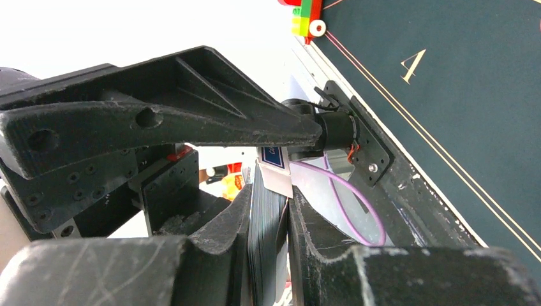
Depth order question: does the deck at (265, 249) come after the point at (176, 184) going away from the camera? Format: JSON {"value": false}
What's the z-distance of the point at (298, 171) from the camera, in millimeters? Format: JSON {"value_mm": 657}
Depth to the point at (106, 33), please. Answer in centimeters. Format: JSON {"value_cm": 50.1}
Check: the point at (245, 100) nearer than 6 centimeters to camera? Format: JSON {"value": false}
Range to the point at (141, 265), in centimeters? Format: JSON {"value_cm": 3.2}
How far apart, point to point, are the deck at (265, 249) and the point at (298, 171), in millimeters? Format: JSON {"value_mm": 558}
